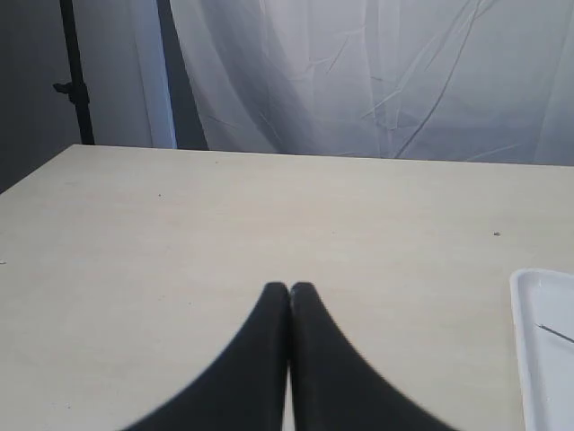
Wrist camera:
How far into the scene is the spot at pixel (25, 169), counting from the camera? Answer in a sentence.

In this image, the depth of the spot at pixel (25, 169) is roughly 1013 millimetres.

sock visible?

no

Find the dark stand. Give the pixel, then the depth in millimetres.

(76, 82), 766 millimetres

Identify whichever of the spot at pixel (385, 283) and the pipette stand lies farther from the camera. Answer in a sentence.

This image doesn't seem to have a pipette stand in it.

